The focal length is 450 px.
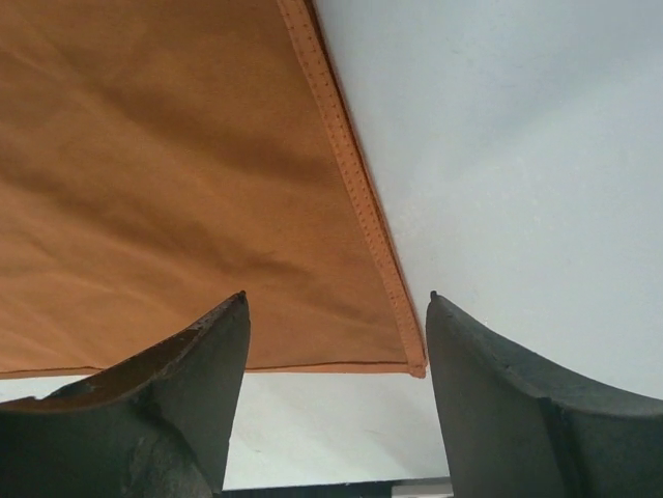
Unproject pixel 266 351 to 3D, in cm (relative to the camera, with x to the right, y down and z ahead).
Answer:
(-3.7, 5.9, 26.0)

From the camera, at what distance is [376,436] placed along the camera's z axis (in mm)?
317

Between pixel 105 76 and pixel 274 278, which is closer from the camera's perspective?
pixel 105 76

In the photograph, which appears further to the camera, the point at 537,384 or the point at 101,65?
the point at 101,65

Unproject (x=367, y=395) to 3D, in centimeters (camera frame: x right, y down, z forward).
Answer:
(2.3, 9.2, 27.9)

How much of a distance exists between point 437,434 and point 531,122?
0.23 meters

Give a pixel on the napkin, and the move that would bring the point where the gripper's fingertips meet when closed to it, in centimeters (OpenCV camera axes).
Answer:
[126,176], offset (-8.7, -4.7, 3.9)

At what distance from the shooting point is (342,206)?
0.581 ft

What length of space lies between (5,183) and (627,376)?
31.2 centimetres

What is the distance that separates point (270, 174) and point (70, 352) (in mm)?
229

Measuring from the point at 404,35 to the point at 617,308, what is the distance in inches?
5.78

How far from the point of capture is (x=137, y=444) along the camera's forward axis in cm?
6.7

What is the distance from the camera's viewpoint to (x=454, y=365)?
11.1 cm

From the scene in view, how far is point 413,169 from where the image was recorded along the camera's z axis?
0.16 metres

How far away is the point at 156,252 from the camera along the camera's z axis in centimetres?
21.8

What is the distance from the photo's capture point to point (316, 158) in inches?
6.47

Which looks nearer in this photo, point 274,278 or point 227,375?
point 227,375

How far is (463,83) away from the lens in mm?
137
